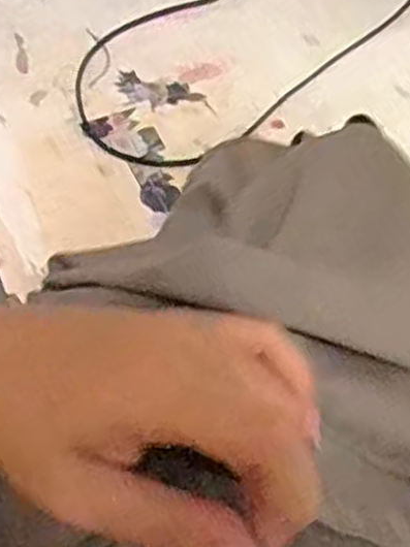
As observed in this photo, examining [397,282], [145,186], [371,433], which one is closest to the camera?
[371,433]

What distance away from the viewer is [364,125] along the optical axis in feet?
1.453

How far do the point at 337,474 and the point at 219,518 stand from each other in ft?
0.246

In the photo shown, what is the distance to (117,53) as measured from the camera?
569 mm

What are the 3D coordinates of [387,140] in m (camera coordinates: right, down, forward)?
(0.101, -0.073, 0.430)

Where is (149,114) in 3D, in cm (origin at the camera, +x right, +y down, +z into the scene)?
(-3.8, -10.9, 53.6)

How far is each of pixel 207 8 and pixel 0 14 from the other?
0.504 ft

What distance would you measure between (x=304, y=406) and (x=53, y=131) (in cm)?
33.1

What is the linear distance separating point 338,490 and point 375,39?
40.6 cm

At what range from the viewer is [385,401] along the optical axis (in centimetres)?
28.5

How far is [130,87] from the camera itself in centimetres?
55.0

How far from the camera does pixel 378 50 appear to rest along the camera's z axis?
0.582 m

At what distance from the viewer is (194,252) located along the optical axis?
1.104 feet

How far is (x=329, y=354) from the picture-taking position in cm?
29.6

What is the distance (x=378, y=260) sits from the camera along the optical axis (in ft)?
1.118

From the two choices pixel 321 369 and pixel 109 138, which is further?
pixel 109 138

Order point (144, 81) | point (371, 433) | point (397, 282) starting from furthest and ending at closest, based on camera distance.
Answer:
point (144, 81)
point (397, 282)
point (371, 433)

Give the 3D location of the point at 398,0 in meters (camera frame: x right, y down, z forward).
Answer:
(0.153, -0.217, 0.615)

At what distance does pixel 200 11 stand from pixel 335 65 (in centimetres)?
11.3

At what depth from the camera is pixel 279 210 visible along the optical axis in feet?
1.198

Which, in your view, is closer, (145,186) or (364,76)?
(145,186)

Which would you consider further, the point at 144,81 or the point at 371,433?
the point at 144,81

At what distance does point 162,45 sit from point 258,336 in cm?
36.6
